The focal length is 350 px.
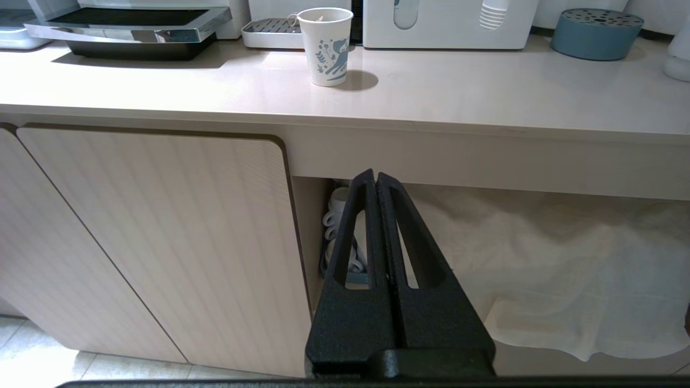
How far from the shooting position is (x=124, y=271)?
754 mm

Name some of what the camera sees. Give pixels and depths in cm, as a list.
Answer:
- counter [485, 91]: 49.3 cm

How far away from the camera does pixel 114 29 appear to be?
1.812ft

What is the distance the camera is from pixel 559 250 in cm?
69.6

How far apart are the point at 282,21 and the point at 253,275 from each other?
49.1cm

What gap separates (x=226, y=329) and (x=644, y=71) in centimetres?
97.9

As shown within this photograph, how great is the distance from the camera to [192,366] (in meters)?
1.093

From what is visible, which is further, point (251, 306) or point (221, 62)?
point (251, 306)

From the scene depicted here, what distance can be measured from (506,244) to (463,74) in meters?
0.363

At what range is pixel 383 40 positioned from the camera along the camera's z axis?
0.611 meters

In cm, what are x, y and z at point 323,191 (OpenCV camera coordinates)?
(-5.1, -1.5, 81.9)

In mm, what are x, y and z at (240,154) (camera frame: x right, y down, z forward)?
(-148, -61, 496)

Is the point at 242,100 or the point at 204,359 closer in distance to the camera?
the point at 242,100

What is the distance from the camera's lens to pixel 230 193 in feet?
1.803

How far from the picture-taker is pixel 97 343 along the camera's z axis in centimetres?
105.8

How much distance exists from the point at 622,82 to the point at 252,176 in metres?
0.559

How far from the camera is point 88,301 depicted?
0.876m

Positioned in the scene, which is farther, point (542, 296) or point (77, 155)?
point (542, 296)
